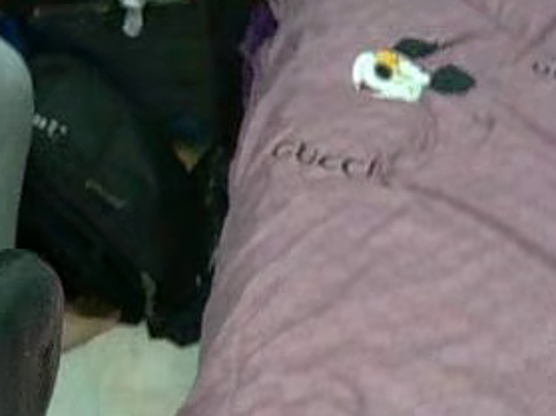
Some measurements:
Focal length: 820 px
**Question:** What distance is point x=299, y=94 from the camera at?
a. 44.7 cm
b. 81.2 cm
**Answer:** b. 81.2 cm

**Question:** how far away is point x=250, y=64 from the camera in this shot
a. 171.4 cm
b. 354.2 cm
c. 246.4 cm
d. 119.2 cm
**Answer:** d. 119.2 cm

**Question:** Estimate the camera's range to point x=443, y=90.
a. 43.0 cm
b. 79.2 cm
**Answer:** b. 79.2 cm

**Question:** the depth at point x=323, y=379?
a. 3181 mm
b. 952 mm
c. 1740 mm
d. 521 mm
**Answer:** d. 521 mm

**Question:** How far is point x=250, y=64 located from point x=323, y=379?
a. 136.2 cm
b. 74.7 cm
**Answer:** b. 74.7 cm

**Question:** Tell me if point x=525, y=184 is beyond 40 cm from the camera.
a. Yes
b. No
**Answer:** a. Yes

